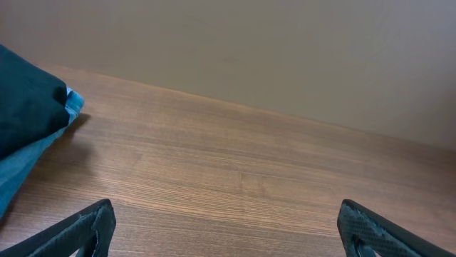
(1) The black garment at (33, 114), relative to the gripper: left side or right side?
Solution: left
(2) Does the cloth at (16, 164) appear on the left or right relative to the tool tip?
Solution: left
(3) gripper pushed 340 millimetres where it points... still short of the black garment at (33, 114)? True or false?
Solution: false
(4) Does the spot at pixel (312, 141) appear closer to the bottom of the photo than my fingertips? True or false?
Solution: false
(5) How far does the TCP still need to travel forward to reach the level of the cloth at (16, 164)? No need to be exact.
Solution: 14 centimetres
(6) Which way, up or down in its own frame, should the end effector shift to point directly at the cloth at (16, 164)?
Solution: down
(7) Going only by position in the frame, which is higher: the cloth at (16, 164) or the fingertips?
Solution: the cloth at (16, 164)
